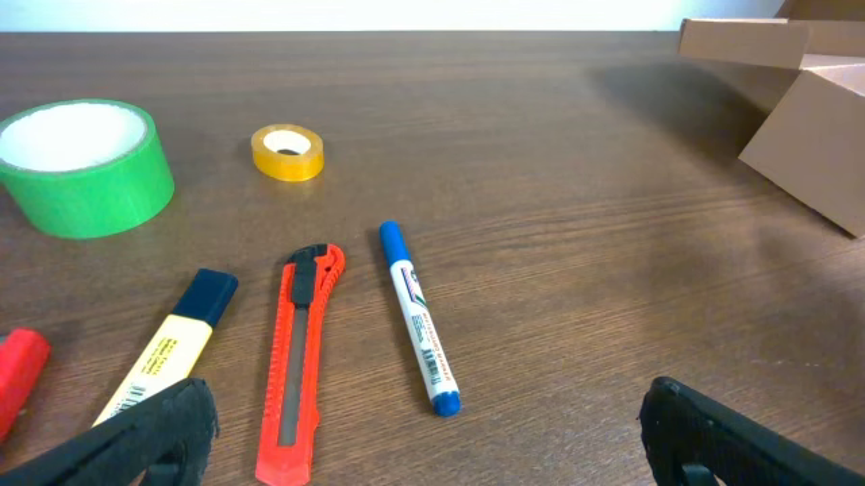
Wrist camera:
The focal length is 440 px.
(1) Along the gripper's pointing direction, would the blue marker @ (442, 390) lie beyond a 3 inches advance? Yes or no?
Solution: yes
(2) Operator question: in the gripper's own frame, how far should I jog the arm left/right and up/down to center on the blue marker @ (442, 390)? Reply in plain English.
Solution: The gripper should go 0.2 inches right and 3.8 inches down.
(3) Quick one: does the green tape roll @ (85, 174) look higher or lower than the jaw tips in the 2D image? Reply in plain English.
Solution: In the 2D image, the green tape roll @ (85, 174) appears higher than the jaw tips.
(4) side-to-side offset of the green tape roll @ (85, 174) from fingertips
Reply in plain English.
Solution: Roughly 7.9 inches left.
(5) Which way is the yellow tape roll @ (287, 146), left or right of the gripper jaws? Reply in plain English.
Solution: The answer is left.
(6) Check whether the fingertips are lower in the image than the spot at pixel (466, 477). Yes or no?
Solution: No.
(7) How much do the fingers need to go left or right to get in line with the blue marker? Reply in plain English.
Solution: From here, 0.2 inches right.
